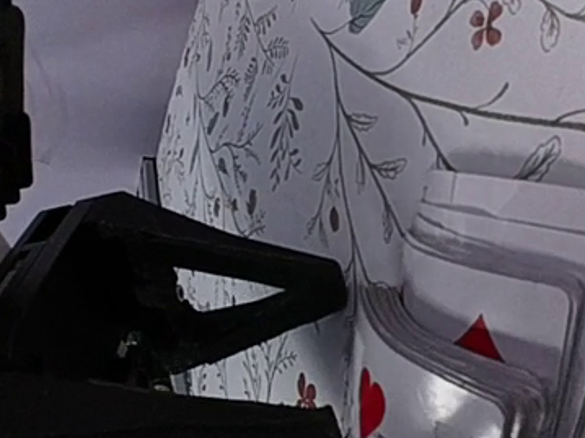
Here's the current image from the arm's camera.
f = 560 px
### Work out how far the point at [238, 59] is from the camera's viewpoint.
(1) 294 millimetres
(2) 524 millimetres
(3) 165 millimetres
(1) 294 millimetres

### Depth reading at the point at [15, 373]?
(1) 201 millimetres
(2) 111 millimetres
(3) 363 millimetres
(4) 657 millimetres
(2) 111 millimetres

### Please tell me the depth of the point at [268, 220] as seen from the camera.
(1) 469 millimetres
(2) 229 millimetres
(2) 229 millimetres

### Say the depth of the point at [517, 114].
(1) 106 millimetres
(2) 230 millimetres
(1) 106 millimetres

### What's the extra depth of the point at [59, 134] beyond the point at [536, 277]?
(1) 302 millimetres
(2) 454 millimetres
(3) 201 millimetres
(2) 454 millimetres

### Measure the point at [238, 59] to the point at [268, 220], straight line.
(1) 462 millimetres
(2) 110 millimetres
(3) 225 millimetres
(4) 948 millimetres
(2) 110 millimetres

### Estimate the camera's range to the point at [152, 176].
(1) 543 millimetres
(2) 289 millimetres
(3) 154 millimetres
(1) 543 millimetres

